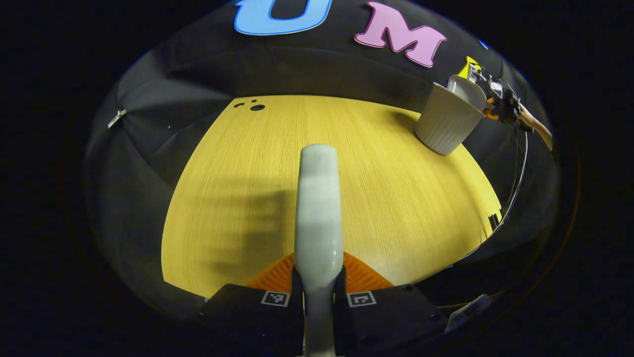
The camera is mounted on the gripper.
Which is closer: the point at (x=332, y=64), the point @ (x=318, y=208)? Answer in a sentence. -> The point @ (x=318, y=208) is closest.
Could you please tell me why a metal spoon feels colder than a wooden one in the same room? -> Metal conducts heat away from your hand faster than wood does, so it feels colder even at the same temperature.
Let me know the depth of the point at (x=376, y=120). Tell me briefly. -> Somewhere near 48.7 centimeters.
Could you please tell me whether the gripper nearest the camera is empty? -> No, it's holding something.
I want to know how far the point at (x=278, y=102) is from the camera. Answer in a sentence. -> It's 50.0 centimeters away.
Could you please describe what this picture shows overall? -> This is a wide, fisheye-style view from a gripper holding a pale, flat, rounded object above a light wooden table. A whitish bin stands near the table's far right edge, with another gripper-like device beside it. Dark fabric surrounds the table, and large blue and pink letters are visible at the top.
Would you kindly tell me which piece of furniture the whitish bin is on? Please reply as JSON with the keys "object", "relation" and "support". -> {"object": "whitish bin", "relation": "on", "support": "wooden table"}
